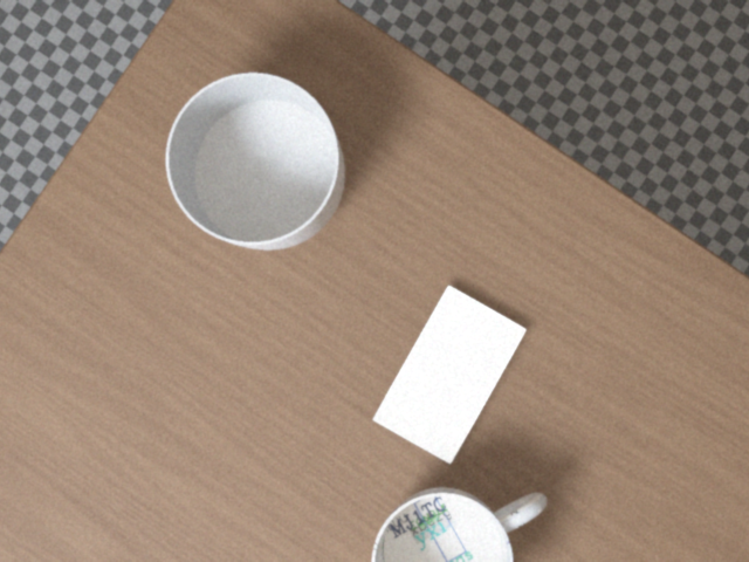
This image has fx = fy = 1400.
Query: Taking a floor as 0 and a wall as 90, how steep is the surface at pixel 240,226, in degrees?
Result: 0
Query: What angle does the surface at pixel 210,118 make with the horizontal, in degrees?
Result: 87
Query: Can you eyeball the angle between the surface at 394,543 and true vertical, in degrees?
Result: 90
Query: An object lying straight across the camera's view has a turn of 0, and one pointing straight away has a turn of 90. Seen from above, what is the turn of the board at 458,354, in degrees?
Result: 60
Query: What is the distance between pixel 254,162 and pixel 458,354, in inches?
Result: 7.3
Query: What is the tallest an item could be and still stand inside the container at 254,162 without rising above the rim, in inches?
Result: 3.2
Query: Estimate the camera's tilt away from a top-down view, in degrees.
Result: 4
